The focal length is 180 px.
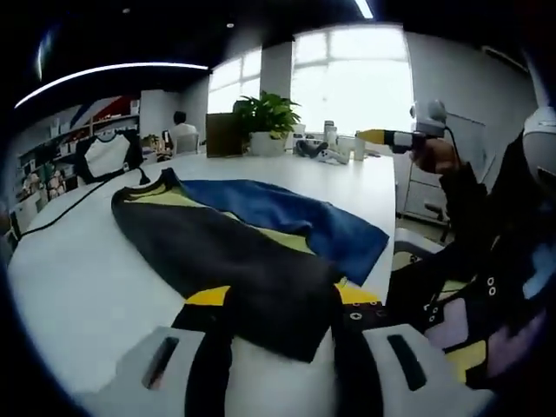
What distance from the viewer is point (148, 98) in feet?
10.710

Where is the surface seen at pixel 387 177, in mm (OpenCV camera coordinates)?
(346, -96, 539)

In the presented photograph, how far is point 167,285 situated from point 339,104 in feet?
8.498

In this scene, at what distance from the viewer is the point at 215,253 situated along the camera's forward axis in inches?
6.06

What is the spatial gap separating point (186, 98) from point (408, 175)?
5.623 meters

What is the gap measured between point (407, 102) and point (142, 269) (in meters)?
2.512

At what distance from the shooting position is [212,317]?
0.235 feet

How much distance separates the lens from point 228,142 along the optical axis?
0.951m

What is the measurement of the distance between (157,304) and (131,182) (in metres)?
0.570

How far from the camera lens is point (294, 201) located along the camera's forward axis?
26.0 cm

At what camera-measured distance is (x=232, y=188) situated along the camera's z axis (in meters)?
0.336

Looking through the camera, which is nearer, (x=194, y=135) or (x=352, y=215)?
(x=352, y=215)

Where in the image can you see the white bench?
(78, 287)

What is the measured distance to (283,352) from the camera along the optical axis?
0.260 feet

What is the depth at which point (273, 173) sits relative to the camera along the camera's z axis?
51.7 cm

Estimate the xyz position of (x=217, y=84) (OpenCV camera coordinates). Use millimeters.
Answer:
(-1527, -2790, 3313)

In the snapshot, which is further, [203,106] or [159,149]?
[203,106]

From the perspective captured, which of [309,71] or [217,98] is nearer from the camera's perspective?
[309,71]
